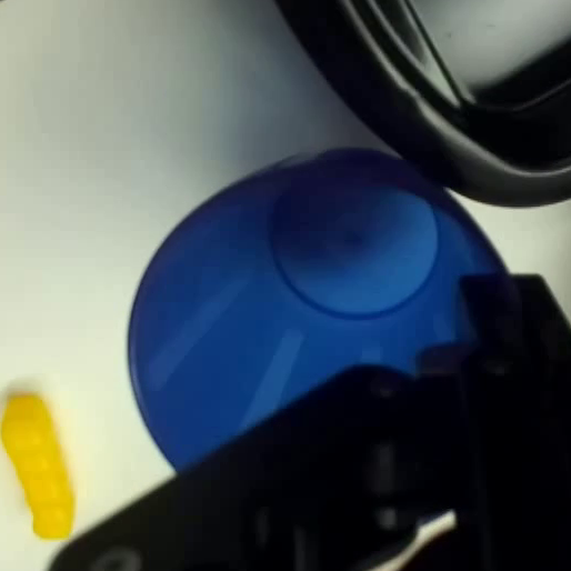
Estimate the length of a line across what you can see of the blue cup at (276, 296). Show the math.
Physical span ≈ 7.2 cm
Edge pixels: (129, 358), (469, 216)
Span in the image = √((469 − 129)² + (358 − 216)²) = 368 px
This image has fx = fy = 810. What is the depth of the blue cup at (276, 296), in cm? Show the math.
Distance from the camera = focal length × physical span / span in the image = 810 × 7.2 / 368 = 15.8 cm
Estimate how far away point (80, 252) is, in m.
0.223
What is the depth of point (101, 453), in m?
0.259
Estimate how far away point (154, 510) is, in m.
0.095
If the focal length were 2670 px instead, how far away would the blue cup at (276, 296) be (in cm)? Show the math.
Distance from the camera = focal length × physical span / span in the image = 2670 × 7.2 / 368 = 52.2 cm
